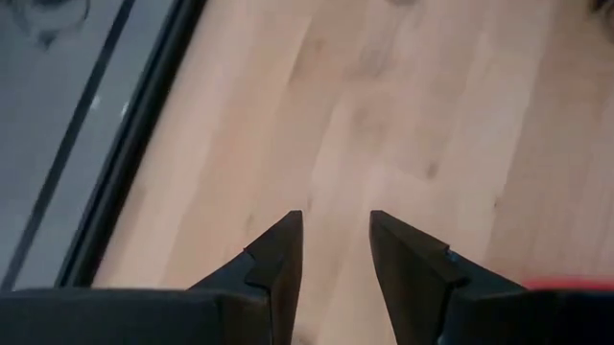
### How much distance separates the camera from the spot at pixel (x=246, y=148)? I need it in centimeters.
About 27 cm.

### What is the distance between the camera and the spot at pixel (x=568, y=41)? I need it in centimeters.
About 23 cm from the camera.

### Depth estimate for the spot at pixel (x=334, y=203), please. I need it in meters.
About 0.25 m.

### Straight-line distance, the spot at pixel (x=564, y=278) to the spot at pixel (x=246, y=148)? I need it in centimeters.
25 cm

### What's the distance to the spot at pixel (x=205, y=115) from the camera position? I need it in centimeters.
I'd say 28 cm.

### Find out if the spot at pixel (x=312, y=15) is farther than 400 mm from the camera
no

